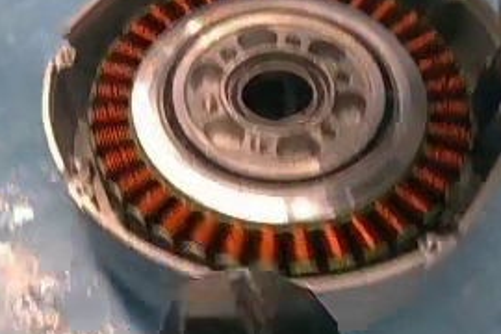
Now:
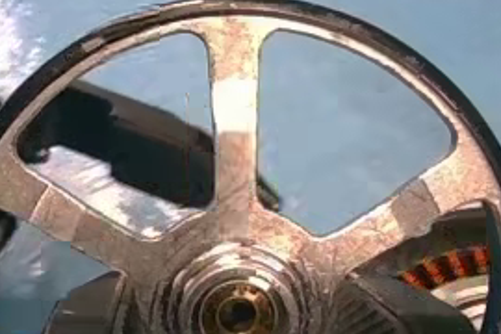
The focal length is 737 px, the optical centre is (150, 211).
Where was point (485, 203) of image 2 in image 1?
moved
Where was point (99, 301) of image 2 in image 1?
on the gripper
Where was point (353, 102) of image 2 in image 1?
out of view
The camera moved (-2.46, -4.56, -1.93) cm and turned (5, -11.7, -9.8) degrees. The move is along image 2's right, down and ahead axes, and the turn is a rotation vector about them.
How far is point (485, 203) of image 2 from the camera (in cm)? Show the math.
Match in image 1: it moved, so can't triangulate
Estimated depth ≈ 10.0 cm
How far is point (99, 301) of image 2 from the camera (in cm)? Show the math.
Match in image 1: it moves with the camera, so can't triangulate
Estimated depth ≈ 8.5 cm
